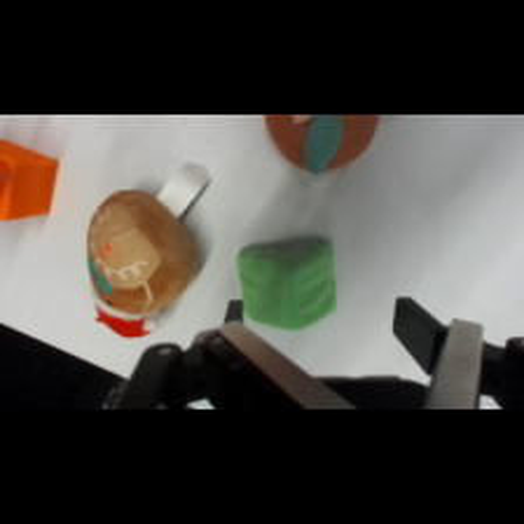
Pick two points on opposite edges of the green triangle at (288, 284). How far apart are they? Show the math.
True size: about 9.2 cm
Opposite edges: (241, 291), (334, 278)
Size in the image = sqrt((334 - 241)^2 + (291 - 278)^2) = 94 px
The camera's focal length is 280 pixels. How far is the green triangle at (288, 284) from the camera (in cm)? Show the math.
Distance = focal length * true size / size in the image = 280 * 9.2 / 94 = 27.4 cm
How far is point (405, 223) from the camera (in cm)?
28.5
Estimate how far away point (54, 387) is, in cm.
59.8
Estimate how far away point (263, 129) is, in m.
0.261
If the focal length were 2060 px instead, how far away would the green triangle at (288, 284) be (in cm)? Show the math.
Distance = focal length * true size / size in the image = 2060 * 9.2 / 94 = 201.6 cm
